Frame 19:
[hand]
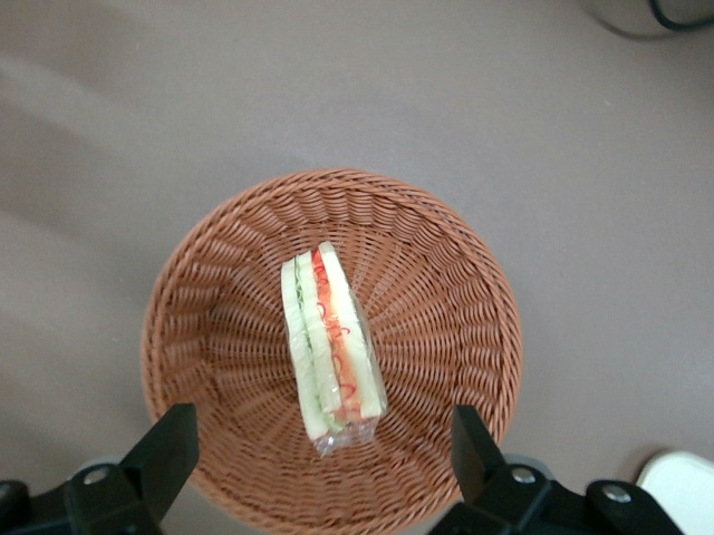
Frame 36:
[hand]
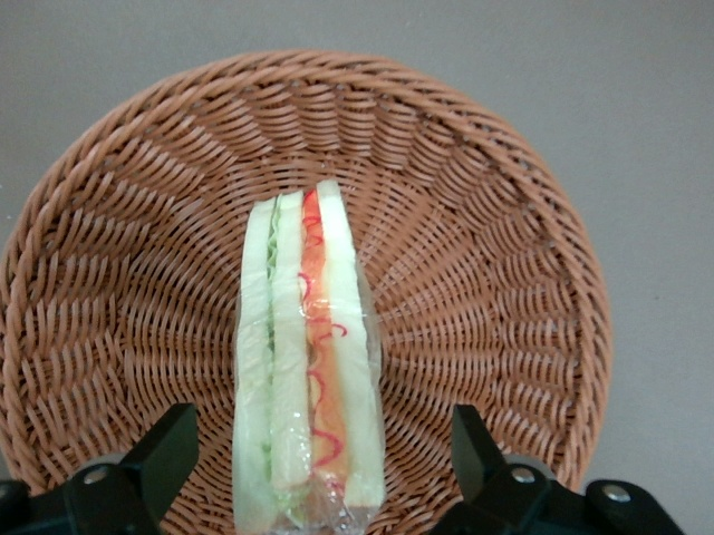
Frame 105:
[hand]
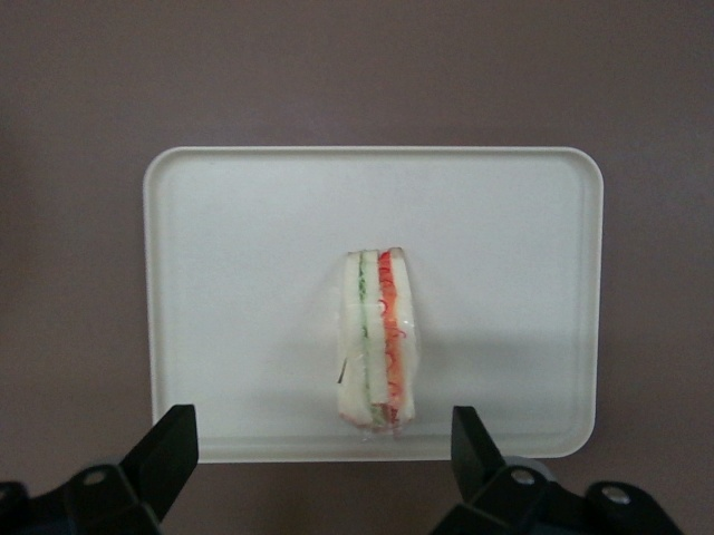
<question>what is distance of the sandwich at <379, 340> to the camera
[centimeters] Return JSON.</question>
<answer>{"value_cm": 30.7}</answer>
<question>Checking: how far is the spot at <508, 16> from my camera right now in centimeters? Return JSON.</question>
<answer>{"value_cm": 35.7}</answer>
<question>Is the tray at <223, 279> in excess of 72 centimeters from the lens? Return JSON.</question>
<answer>{"value": false}</answer>
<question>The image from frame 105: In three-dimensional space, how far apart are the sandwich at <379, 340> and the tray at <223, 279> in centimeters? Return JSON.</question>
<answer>{"value_cm": 14.9}</answer>
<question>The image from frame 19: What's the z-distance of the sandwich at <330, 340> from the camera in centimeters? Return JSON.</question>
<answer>{"value_cm": 28.5}</answer>
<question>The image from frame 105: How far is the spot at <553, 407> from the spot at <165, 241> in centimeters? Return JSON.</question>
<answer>{"value_cm": 36.5}</answer>
